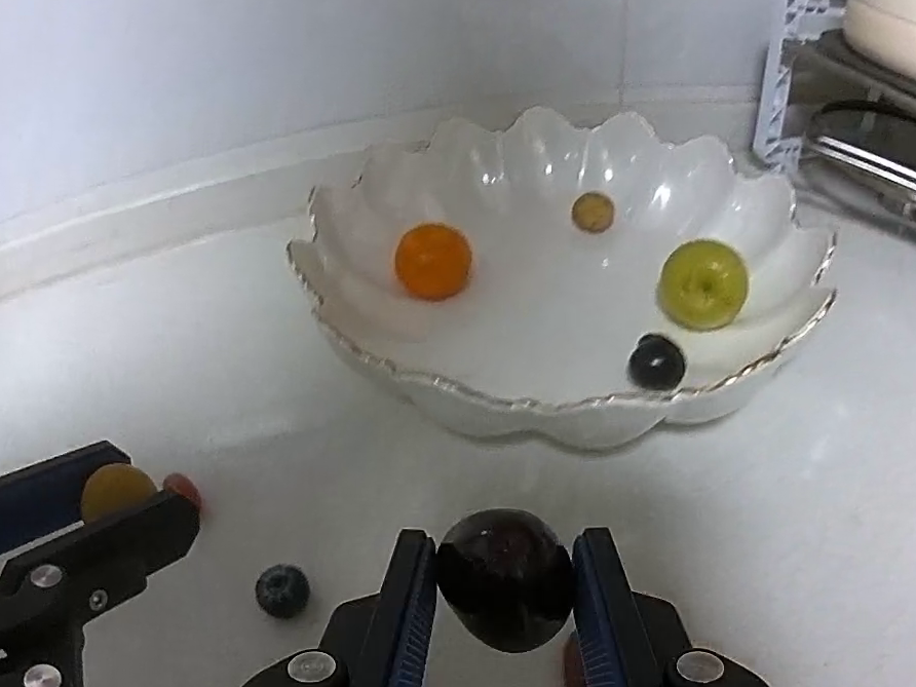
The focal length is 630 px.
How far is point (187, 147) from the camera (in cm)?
41.4
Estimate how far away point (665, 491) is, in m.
0.27
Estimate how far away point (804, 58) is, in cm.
40.8
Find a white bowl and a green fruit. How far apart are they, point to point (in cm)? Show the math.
White bowl: pixel (531, 349), depth ≈ 33.0 cm
Green fruit: pixel (701, 279), depth ≈ 31.1 cm
Gap in the image plane ≈ 9.4 cm
Depth gap = 33.0 − 31.1 = 1.9 cm
Total distance = √(gap in the image plane² + depth gap²) = √(9.4² + 1.9²) = 9.6 cm
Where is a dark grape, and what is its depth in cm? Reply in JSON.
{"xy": [502, 567], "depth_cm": 10.7}
